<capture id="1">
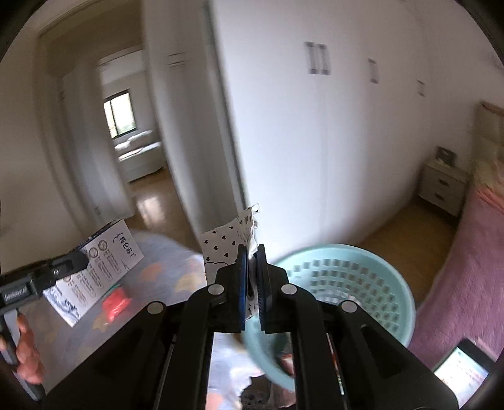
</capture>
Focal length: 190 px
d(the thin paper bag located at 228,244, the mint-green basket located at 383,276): 30.1 cm
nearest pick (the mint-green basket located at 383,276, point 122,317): point 122,317
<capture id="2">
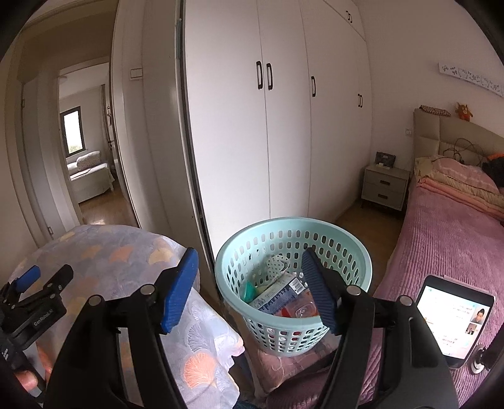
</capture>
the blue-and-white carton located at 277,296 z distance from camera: 35.4 cm
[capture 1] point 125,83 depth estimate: 345.5 cm
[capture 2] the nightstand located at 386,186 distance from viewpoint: 160.8 cm
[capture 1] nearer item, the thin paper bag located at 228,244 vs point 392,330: the thin paper bag located at 228,244
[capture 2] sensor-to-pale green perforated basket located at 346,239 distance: 35.0 cm
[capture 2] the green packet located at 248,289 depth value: 39.7 cm
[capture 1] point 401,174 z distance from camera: 114.3 cm
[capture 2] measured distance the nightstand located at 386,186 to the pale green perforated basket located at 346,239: 173.5 cm
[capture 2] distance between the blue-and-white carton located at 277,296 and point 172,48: 78.7 cm
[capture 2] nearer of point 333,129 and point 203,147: point 203,147
